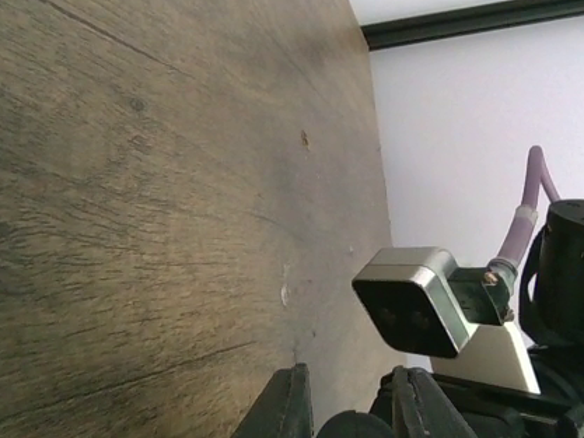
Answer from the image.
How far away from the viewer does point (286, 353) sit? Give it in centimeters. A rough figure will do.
approximately 22 cm

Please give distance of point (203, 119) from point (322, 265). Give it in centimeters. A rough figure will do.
approximately 15 cm

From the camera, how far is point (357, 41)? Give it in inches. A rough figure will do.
approximately 25 in

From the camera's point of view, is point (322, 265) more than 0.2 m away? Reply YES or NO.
YES

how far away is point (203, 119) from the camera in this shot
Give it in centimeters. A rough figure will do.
approximately 17 cm

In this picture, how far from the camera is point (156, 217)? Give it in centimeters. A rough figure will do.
approximately 14 cm

